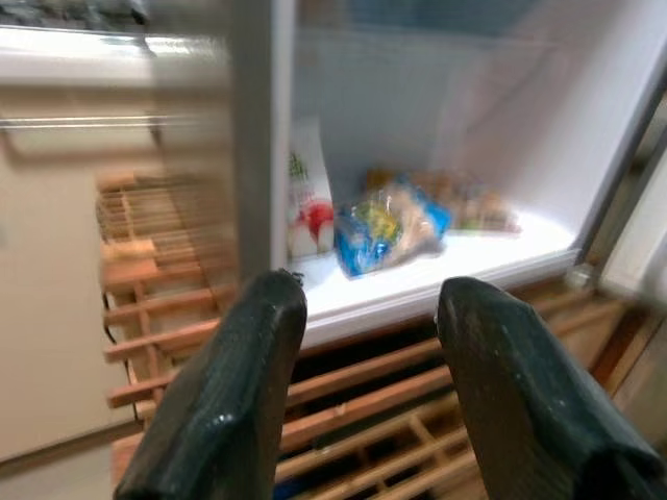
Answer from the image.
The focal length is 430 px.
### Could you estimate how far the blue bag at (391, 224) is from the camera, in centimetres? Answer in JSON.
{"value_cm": 39.7}

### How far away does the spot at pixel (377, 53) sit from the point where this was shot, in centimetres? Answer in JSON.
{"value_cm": 42.5}

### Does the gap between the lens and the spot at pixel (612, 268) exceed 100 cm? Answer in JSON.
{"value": false}

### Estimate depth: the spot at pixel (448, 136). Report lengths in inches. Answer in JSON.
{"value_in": 20.1}

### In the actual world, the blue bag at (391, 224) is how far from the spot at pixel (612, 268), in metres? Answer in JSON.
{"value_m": 0.250}

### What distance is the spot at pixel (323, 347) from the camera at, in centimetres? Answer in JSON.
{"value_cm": 32.3}

